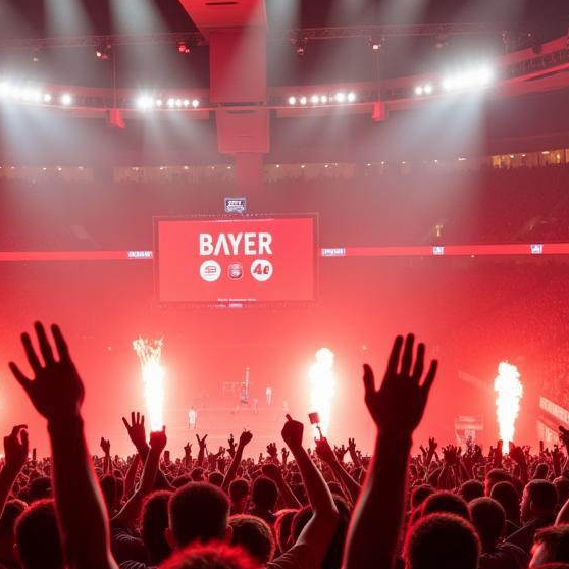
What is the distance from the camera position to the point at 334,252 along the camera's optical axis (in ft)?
129

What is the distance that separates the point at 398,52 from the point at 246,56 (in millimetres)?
12366

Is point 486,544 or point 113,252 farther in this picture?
point 113,252

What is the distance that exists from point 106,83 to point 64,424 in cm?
3947

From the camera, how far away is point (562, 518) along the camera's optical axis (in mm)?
5695

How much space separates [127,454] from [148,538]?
29896 millimetres

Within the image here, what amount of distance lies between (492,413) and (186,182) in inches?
763

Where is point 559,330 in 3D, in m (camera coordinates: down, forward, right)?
(1.88, 36.93, 10.84)

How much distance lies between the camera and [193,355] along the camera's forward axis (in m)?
42.2

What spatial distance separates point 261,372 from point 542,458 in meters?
27.5

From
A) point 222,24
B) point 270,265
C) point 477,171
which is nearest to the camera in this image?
point 222,24

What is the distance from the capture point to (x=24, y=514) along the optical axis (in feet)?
12.2

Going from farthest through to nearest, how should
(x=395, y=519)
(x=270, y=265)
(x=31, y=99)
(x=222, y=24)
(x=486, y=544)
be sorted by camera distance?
(x=31, y=99)
(x=270, y=265)
(x=222, y=24)
(x=486, y=544)
(x=395, y=519)

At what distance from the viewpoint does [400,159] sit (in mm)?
45430

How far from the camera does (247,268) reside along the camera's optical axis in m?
30.7

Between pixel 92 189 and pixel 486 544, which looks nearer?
pixel 486 544

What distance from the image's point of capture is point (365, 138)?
45.1 meters

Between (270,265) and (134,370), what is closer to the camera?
(270,265)

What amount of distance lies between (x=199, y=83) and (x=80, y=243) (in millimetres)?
10310

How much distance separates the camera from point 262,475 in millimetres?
7661

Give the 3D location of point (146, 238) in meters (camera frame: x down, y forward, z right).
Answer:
(-2.25, 44.19, -6.72)

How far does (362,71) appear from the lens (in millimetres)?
39091

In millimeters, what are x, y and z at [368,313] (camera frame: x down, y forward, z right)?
(1413, 43845, 3983)
